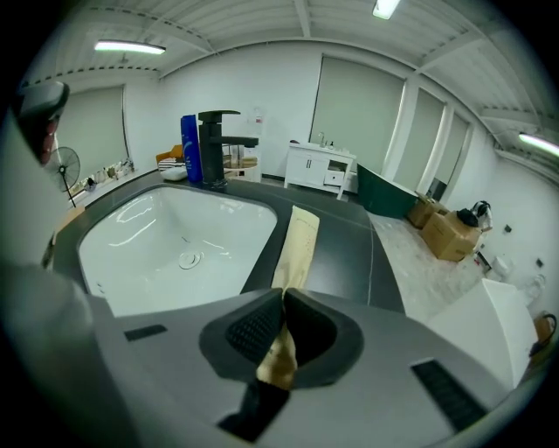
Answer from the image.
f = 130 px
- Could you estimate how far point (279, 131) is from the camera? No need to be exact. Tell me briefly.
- The camera is separated from point (279, 131) by 2.28 m.
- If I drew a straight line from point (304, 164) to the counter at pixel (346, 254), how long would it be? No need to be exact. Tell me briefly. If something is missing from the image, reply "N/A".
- The real-world distance between point (304, 164) and the counter at pixel (346, 254) is approximately 2.09 m.
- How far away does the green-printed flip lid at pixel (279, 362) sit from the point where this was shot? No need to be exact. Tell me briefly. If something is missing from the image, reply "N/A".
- N/A
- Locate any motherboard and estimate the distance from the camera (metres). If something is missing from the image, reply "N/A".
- N/A
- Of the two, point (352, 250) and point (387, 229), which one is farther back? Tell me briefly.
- Between point (352, 250) and point (387, 229), the greater distance from the camera belongs to point (387, 229).
